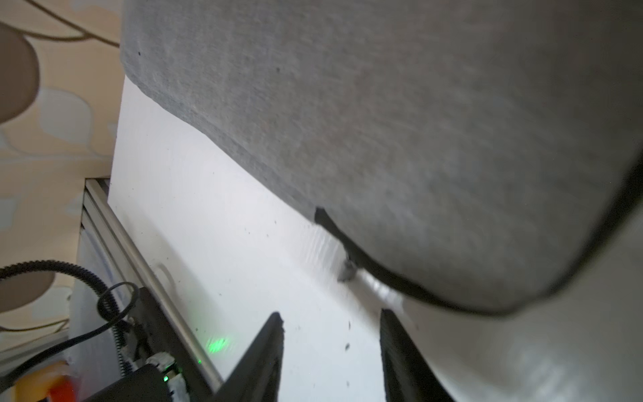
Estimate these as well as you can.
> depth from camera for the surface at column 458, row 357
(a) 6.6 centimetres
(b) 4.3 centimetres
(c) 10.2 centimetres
c
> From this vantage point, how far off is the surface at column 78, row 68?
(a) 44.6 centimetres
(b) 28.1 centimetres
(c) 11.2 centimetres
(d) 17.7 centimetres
b
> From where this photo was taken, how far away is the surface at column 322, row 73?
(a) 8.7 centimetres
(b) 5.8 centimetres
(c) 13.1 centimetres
a
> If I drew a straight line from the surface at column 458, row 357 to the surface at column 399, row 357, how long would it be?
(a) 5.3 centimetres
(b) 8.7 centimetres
a
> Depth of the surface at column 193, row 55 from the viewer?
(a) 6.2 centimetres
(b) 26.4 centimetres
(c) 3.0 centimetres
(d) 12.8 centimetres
d
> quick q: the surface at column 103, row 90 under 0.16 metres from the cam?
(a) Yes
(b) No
b
